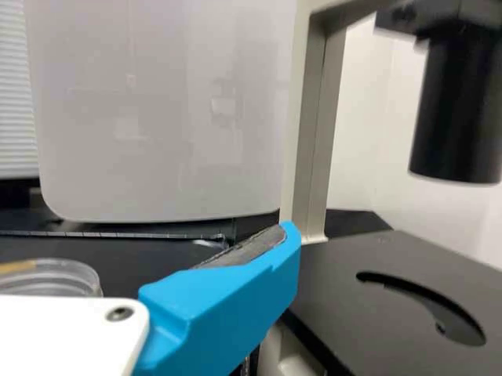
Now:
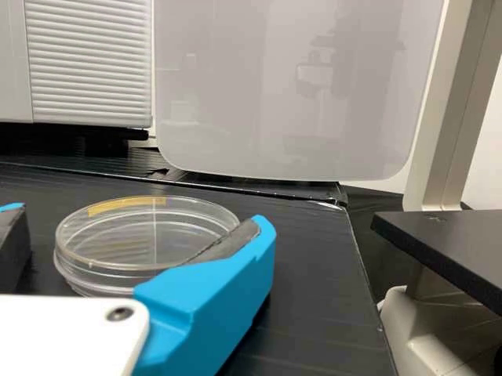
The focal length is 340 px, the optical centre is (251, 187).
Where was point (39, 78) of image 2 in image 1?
out of view
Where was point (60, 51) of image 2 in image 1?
out of view
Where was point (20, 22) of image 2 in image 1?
out of view
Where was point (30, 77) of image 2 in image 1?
out of view
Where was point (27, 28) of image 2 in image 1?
out of view
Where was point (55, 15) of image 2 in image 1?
out of view
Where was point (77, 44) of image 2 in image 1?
out of view
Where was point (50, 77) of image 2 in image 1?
out of view
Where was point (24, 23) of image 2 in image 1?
out of view
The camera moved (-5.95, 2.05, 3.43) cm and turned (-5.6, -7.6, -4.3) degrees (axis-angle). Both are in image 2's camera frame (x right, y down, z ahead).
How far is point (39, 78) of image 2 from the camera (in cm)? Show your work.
Match in image 1: out of view, so can't triangulate
Estimated depth: about 35.9 cm
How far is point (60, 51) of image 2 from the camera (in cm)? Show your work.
Match in image 1: out of view, so can't triangulate
Estimated depth: about 35.8 cm
